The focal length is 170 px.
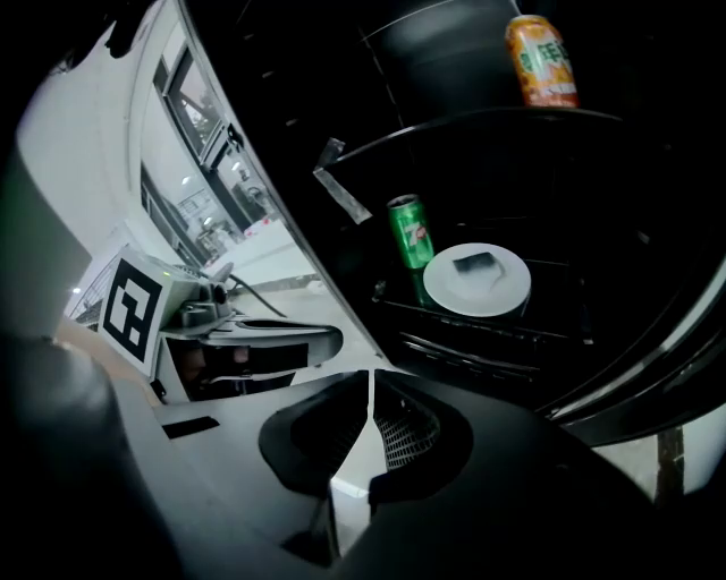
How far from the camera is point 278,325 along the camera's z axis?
0.414 feet

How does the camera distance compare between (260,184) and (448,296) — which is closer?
(260,184)

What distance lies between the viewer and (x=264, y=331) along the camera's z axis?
10.8 centimetres

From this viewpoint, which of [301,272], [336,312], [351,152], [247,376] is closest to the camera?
[247,376]

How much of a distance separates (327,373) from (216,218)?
1.484m

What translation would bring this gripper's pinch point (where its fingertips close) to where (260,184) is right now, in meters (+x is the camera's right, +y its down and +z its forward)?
(-0.104, -0.158, 0.033)

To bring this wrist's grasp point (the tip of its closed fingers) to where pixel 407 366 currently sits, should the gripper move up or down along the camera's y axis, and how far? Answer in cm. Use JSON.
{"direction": "down", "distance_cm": 12.9}

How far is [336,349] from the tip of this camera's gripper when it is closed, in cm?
3.6

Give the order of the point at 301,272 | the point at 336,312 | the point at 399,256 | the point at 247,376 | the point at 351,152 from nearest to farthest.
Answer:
the point at 247,376 → the point at 351,152 → the point at 399,256 → the point at 336,312 → the point at 301,272

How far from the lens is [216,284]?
0.400ft

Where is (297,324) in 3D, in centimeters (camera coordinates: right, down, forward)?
(-6.1, 3.0, 13.6)

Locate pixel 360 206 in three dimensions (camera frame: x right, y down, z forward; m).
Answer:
(-0.012, -0.092, 0.183)

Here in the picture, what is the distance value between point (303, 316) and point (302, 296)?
0.569ft

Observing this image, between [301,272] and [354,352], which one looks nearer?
[354,352]

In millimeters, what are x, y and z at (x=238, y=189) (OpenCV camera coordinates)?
(-959, -719, 963)

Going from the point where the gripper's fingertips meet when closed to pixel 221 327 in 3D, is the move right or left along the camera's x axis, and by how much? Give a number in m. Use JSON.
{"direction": "left", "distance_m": 0.098}

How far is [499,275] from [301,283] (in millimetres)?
929

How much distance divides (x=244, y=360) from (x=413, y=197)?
267 mm

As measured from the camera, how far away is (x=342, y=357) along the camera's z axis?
526 millimetres

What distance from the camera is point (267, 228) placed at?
851mm

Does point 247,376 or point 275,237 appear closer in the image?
point 247,376

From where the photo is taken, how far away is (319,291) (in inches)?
32.02

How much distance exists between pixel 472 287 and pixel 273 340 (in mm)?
223

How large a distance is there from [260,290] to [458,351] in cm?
135.1

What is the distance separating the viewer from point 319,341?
124mm

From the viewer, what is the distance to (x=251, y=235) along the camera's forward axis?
0.933 m

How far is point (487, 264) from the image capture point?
0.678 ft
